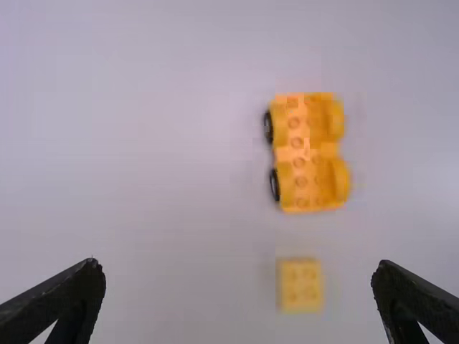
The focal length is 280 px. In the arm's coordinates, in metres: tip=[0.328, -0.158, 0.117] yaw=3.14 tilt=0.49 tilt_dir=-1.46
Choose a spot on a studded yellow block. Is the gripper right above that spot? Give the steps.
Studded yellow block: at (300, 286)
Going straight down, the gripper lands at: (246, 220)
Gap right in the picture: about 0.044 m
Gap up in the picture: about -0.051 m
Picture right, in the arm's axes = (cos(yaw), sin(yaw)) = (cos(3.14), sin(3.14)) = (-1.000, 0.002)
Picture up, in the arm's axes = (-sin(yaw), cos(yaw)) = (-0.002, -1.000)
Move = gap right * picture right + gap up * picture up = 0.044 * (-1.000, 0.002) + (-0.051) * (-0.002, -1.000) = (-0.044, 0.051) m
Goal = tip + move = (0.328, -0.158) + (-0.044, 0.051) = (0.284, -0.107) m
Distance to move = sqrt((-0.044)^2 + 0.051^2) = 0.067 m
Lined up (within 0.02 m)? 0.067 >= 0.02, so no
